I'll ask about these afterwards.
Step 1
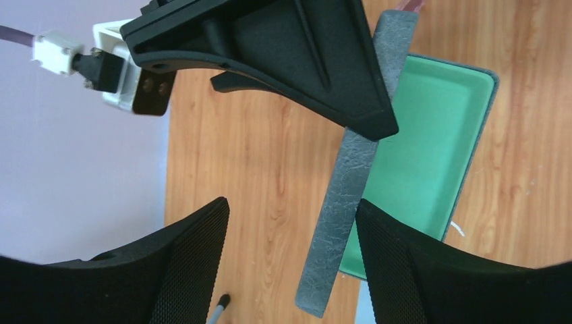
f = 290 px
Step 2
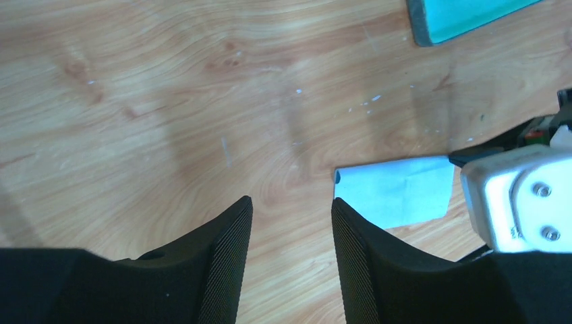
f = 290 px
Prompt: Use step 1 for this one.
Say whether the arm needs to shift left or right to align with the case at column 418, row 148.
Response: Right

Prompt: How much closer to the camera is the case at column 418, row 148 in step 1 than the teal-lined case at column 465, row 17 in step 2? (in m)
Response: 0.045m

